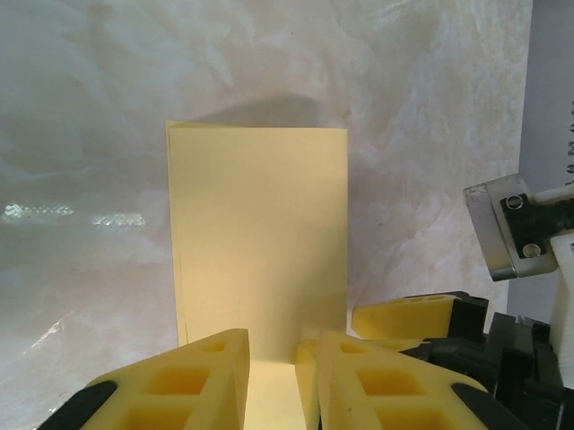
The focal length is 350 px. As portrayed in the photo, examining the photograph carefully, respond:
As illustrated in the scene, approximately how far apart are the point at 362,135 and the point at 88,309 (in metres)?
0.176

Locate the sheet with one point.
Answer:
(257, 233)

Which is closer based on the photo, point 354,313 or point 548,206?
point 548,206

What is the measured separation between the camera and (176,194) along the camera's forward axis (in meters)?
0.136

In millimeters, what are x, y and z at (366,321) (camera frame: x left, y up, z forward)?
(-51, -61, 210)

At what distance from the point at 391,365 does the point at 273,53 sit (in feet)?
0.485

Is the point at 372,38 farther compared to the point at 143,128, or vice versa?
the point at 372,38

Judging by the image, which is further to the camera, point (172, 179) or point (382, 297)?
point (382, 297)

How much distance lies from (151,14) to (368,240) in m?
0.175

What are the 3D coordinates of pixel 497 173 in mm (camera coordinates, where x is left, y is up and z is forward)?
(-253, 52, 410)

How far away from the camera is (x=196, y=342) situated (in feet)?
0.267

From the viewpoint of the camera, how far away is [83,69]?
0.114 metres

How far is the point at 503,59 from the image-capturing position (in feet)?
1.301

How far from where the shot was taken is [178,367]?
0.231 feet

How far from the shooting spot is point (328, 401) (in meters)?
0.076

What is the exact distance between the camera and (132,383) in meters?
0.063

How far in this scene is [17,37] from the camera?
0.335 feet

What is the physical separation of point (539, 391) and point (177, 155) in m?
0.142
